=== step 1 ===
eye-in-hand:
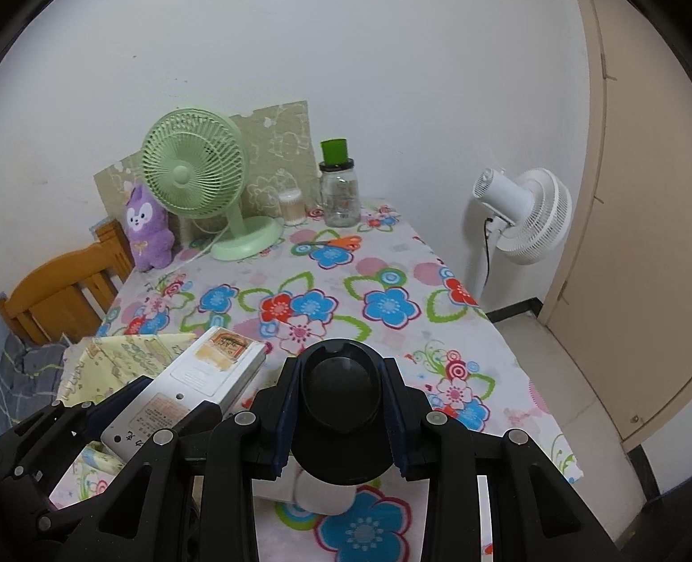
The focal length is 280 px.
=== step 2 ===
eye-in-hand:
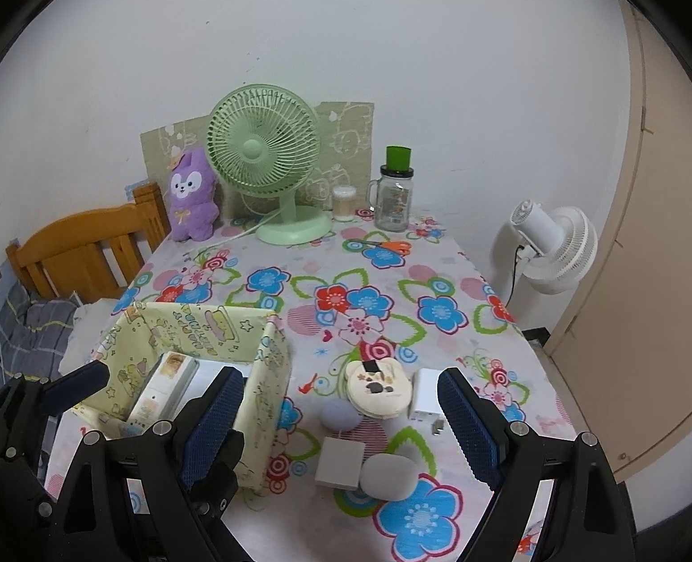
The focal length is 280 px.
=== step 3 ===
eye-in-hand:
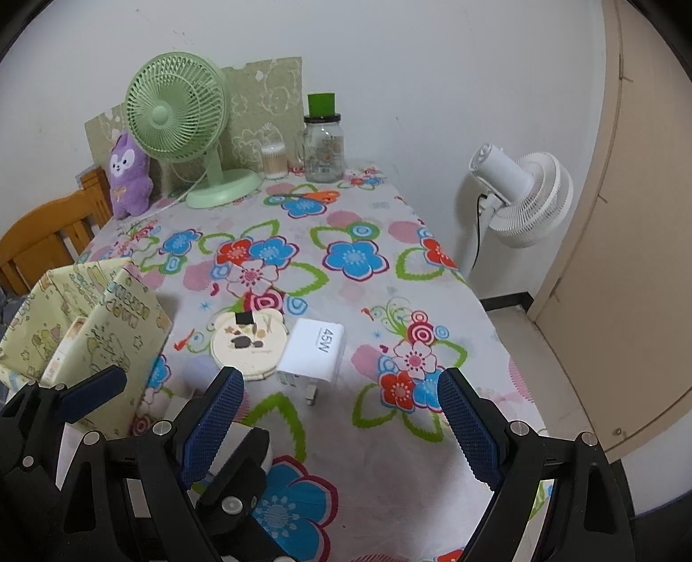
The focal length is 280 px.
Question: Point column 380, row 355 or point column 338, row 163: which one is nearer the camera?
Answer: Point column 380, row 355.

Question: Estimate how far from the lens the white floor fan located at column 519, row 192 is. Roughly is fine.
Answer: 55 centimetres.

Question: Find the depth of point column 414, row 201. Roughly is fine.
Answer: 76 centimetres.

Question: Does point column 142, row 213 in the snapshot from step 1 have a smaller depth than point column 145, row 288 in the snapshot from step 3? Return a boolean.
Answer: False

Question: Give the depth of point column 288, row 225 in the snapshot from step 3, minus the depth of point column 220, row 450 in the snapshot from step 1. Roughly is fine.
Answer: 35 centimetres.

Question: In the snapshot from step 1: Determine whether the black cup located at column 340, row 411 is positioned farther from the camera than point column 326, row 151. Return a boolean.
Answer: False

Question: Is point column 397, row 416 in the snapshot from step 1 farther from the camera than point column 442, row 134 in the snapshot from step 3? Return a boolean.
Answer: False

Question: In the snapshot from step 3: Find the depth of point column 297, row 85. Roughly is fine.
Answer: 50 centimetres.

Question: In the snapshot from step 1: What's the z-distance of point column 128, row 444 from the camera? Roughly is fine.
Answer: 8 centimetres.

